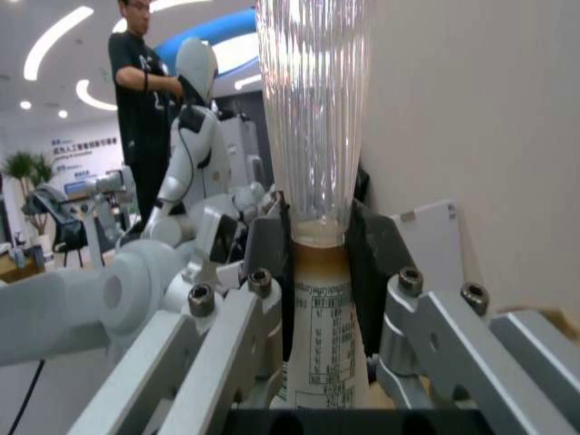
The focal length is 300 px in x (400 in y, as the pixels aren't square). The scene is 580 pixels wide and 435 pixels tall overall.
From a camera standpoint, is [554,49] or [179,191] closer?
[554,49]

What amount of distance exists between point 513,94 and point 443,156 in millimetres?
244

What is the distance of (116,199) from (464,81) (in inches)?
98.74

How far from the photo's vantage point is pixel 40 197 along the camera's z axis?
2.548 m

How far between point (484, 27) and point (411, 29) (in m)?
0.267

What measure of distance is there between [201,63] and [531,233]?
1.193m

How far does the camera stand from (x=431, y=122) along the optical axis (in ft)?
2.996

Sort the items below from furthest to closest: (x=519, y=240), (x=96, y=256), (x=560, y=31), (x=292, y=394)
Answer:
(x=96, y=256) > (x=519, y=240) > (x=560, y=31) > (x=292, y=394)

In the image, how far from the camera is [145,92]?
1.734m

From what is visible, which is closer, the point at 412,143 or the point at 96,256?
the point at 412,143

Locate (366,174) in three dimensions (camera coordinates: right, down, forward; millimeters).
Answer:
(345, -137, 1356)

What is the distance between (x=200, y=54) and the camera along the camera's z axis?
122.7 centimetres

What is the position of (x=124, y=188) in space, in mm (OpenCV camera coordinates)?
(-1373, -160, 2408)

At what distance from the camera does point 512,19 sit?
2.075 ft

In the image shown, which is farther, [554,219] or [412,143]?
[412,143]

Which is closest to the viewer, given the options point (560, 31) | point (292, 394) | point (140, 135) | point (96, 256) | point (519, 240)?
point (292, 394)

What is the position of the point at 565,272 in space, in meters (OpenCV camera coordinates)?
(0.573, 0.093, 0.614)

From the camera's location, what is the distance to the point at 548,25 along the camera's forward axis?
0.572 meters

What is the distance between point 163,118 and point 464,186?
1.683m

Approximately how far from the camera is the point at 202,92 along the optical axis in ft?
4.065

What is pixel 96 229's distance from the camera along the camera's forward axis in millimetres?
2430

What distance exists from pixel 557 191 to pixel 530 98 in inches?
6.12

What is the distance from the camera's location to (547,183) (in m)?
0.617
